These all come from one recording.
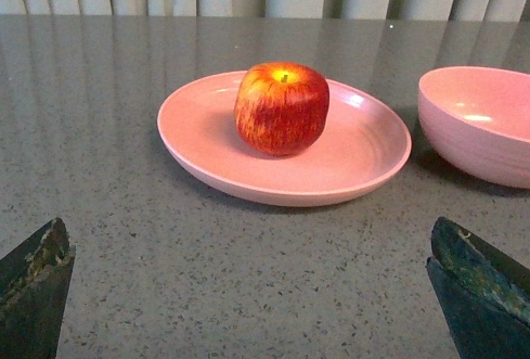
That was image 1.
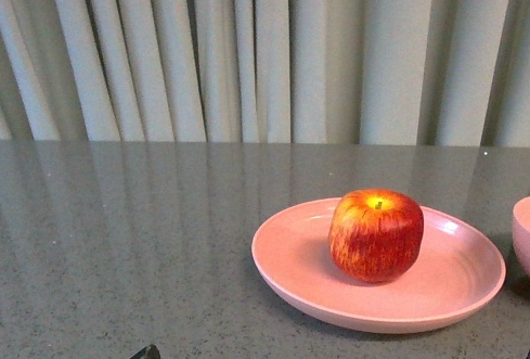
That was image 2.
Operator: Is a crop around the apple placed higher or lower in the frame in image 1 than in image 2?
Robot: higher
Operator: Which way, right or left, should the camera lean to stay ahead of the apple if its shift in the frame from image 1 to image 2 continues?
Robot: right
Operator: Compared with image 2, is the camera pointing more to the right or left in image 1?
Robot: right
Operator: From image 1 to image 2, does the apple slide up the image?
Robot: no
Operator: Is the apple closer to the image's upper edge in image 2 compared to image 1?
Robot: no
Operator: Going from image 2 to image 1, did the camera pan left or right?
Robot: right
